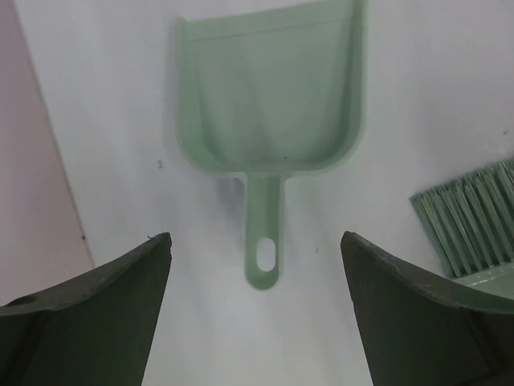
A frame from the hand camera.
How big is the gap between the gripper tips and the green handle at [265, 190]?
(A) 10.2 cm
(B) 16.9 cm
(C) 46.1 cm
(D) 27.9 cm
(A) 10.2 cm
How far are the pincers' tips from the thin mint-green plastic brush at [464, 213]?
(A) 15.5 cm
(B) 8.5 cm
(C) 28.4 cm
(A) 15.5 cm
